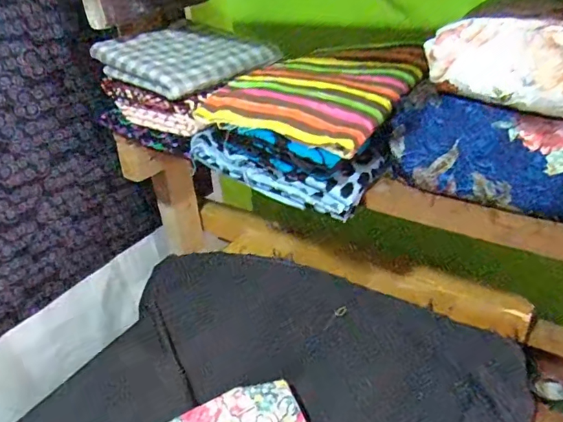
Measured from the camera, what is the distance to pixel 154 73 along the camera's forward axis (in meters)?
0.565

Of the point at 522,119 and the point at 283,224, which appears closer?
the point at 522,119

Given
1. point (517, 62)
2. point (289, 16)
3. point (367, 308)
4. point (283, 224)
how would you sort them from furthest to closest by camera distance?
point (289, 16), point (283, 224), point (367, 308), point (517, 62)

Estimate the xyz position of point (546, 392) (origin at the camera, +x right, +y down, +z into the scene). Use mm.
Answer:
(403, 276, 756)

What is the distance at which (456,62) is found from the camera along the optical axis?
43.0cm

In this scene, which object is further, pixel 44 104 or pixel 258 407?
pixel 44 104

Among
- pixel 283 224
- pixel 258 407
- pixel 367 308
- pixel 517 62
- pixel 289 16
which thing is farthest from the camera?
pixel 289 16

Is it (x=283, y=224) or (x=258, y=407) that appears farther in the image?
(x=283, y=224)

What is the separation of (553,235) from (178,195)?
565 mm

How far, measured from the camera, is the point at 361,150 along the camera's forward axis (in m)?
0.514

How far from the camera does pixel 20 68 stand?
0.628 meters

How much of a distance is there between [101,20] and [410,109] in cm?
38.9

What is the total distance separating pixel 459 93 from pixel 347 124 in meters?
0.106

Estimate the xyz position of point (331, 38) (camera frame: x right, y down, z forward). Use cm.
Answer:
(9.0, -31.0, 87.9)

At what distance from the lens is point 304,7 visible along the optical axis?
0.873 meters

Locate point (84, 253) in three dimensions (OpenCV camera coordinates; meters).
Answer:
(-0.316, 0.069, 0.775)

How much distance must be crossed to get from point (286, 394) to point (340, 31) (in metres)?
0.620

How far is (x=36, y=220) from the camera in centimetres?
69.3

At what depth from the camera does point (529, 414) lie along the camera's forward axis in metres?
0.532

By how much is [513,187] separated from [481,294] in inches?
10.06

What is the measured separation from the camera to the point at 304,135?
480 millimetres

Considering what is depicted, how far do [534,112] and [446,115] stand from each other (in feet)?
0.237

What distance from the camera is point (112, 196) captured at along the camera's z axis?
78.7 cm
